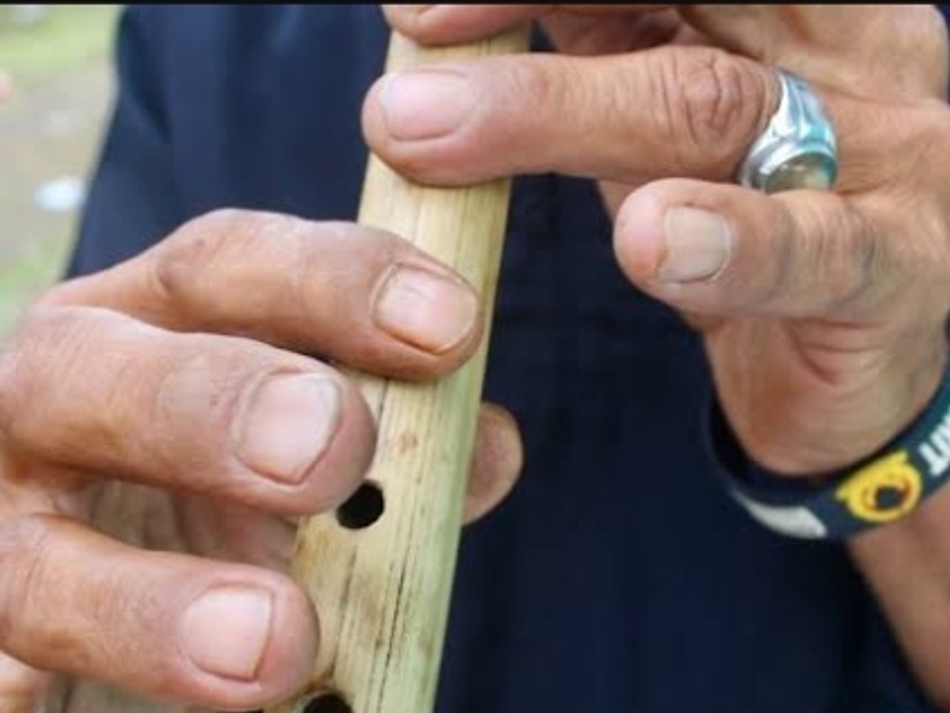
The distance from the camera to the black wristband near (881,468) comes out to forty centimetres.
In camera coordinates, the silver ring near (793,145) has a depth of thirty-six centimetres.
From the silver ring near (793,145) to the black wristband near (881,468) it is seven centimetres.
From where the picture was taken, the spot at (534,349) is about fifty-one centimetres away.
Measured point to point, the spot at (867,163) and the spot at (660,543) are sixteen centimetres apart.
